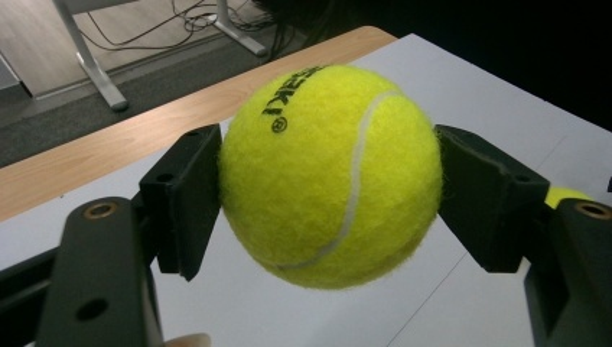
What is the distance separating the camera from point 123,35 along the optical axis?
1.825 m

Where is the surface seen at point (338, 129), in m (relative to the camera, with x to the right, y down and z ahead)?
(0.009, -0.011, 0.080)

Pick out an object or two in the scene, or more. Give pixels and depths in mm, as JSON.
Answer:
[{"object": "held ball", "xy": [331, 175], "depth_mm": 78}]

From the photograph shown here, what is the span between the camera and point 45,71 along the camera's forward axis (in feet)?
5.035

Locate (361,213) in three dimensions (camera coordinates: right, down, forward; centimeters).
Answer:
(1.4, 1.0, 7.9)

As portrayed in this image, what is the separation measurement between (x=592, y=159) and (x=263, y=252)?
1.608ft

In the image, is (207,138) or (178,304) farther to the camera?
(178,304)

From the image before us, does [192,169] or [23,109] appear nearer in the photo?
[192,169]

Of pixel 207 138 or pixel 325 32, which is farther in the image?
pixel 325 32

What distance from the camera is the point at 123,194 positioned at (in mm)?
314

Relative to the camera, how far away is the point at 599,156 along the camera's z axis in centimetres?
40.0

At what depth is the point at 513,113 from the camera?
44.9 cm

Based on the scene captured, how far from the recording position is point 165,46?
69.91 inches

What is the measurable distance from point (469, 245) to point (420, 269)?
211mm

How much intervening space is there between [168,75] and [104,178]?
4.759ft

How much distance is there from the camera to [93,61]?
150.6cm

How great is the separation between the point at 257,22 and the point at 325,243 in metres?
2.224

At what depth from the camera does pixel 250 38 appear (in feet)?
6.092
